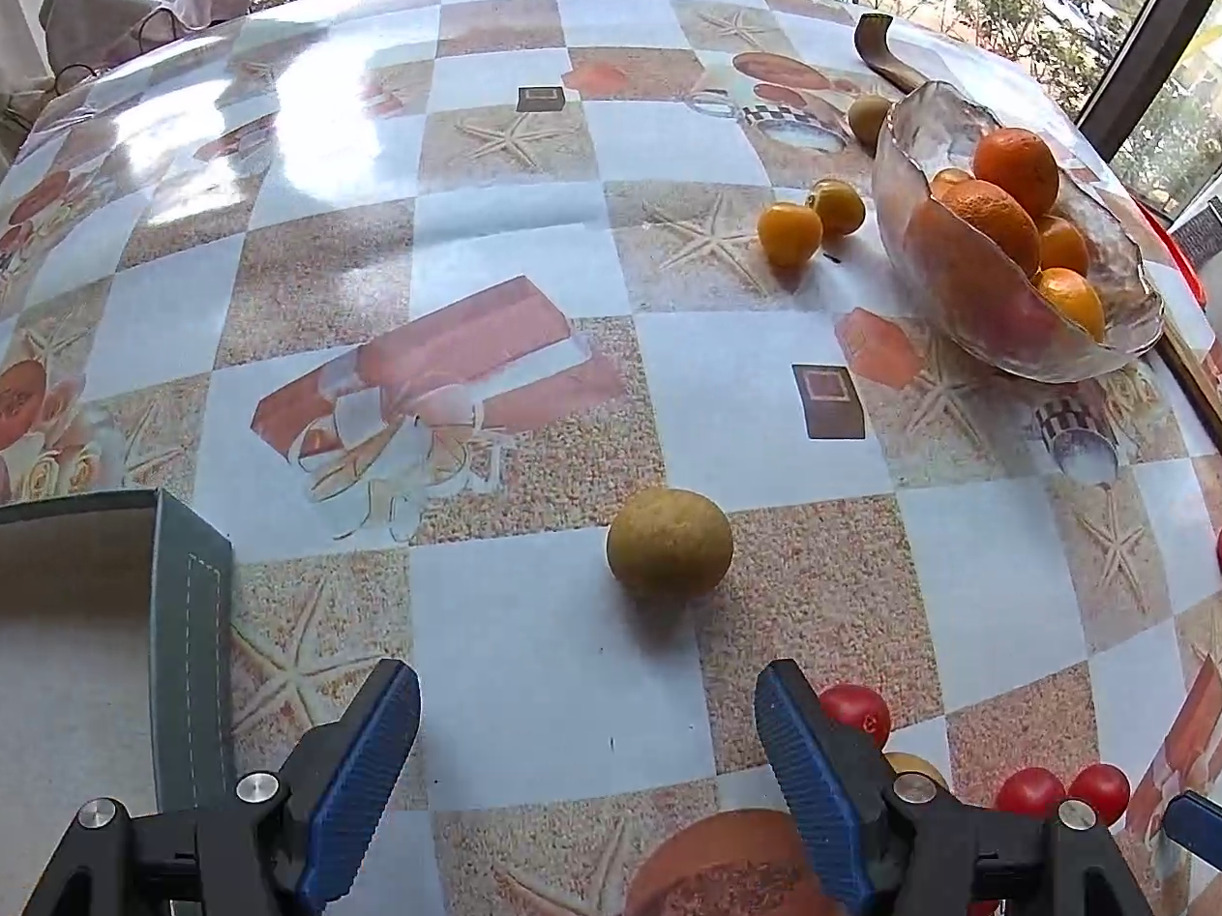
[request] Let's figure out how wide the round yellow-brown fruit at pixel (669, 538) is. Measure in metres. Roughly is fine. Answer in a sentence.
[reply] I'd estimate 0.03 meters.
